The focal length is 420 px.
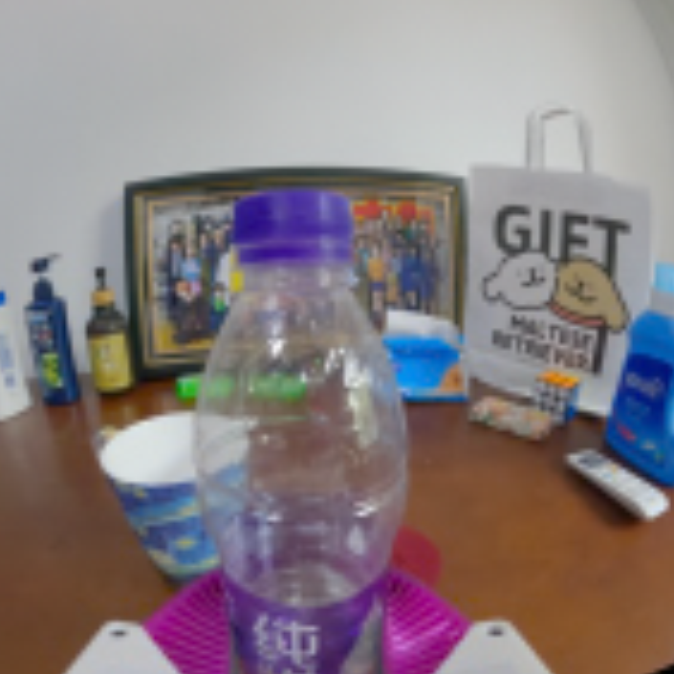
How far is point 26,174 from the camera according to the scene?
60.6cm

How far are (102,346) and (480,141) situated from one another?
2.620 ft

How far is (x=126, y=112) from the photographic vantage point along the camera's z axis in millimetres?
632

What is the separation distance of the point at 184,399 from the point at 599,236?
64.3 centimetres

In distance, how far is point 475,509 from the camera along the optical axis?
13.42 inches

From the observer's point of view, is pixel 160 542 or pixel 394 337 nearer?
pixel 160 542

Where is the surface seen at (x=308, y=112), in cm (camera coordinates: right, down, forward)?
(-4.5, -42.6, 69.9)

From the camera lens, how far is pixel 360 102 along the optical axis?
709 millimetres

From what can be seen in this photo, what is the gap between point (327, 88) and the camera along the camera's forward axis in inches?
27.28

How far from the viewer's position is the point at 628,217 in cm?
43.5

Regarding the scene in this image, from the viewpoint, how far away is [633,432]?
1.291 feet

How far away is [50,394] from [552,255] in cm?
79.5

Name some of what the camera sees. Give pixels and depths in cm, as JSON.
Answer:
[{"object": "white cup", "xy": [164, 485], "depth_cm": 19.1}, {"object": "gift bag", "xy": [556, 293], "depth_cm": 54.1}]

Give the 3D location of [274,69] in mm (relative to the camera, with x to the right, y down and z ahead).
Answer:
(-105, -520, 667)

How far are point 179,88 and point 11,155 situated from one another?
0.37m

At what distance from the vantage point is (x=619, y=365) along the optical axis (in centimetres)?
48.3

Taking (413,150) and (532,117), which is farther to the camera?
(413,150)
